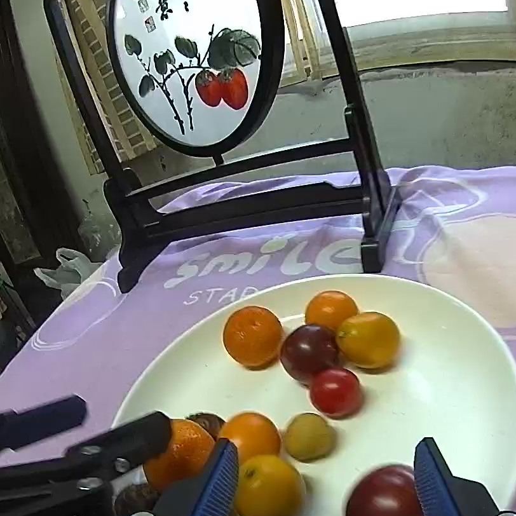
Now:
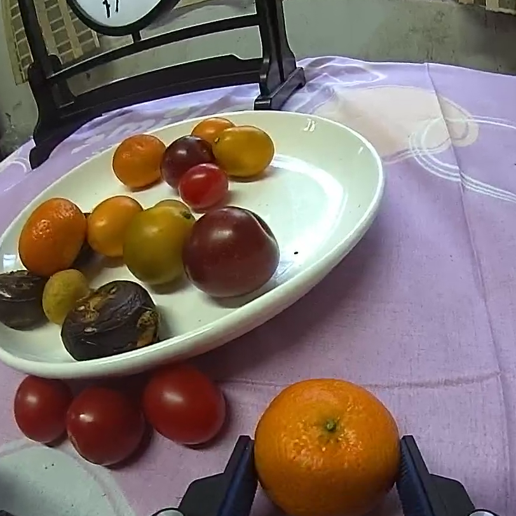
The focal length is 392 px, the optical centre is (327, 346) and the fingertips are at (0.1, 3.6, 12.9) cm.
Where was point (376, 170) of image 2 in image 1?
[515, 382]
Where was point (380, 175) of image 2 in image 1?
out of view
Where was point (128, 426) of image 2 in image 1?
out of view
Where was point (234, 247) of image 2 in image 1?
out of view
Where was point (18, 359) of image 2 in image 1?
out of view
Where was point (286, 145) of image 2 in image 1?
[411, 325]
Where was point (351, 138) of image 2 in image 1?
[480, 326]
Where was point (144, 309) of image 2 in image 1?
out of view
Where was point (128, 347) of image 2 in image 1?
out of view
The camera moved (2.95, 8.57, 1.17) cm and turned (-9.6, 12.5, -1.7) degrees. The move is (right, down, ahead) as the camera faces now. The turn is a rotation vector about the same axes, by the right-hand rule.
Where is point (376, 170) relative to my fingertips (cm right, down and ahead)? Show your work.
In image 1: (515, 382)
Lens distortion: too large to triangulate
Estimated depth ≈ 18.9 cm
Right of the camera ≈ 2.6 cm
Down from the camera ≈ -9.2 cm
From the fingertips = (right, down, depth) - fingertips = (2.6, -9.2, 18.9) - (0.1, 3.6, 12.9) = (2.5, -12.8, 6.0) cm
Would closing now pinch that exact spot? no
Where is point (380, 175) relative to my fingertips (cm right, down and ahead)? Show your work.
In image 1: out of view, so can't triangulate
Estimated depth ≈ 18.3 cm
Right of the camera ≈ 2.7 cm
Down from the camera ≈ -8.7 cm
From the fingertips = (right, down, depth) - fingertips = (2.7, -8.7, 18.3) - (0.1, 3.6, 12.9) = (2.6, -12.3, 5.4) cm
Would closing now pinch that exact spot? no
